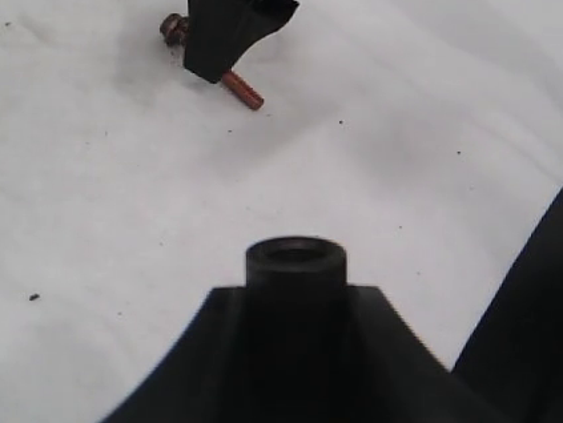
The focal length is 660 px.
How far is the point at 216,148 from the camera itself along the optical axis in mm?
332

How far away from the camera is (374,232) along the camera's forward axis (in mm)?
342

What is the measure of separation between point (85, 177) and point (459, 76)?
314mm

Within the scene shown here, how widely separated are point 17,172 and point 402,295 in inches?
7.21

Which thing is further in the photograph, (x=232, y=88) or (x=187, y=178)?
(x=232, y=88)

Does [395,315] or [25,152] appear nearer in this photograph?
[395,315]

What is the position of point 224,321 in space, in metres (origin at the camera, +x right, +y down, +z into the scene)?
(-0.009, 0.017, 0.102)

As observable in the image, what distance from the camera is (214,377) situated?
0.087 m

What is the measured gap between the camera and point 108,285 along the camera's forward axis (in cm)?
25.9

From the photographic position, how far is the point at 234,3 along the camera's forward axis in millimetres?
280

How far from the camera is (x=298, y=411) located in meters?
0.109

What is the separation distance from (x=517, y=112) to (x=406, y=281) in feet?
0.748

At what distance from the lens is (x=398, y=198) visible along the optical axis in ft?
1.209

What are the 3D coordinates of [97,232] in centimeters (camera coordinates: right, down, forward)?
(-7.5, 0.8, 27.2)

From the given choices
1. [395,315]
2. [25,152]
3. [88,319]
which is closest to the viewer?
[395,315]

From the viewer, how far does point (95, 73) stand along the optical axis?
33.0 cm

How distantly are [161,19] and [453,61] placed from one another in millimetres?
237

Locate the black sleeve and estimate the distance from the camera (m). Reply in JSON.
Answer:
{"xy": [296, 264], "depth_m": 0.108}
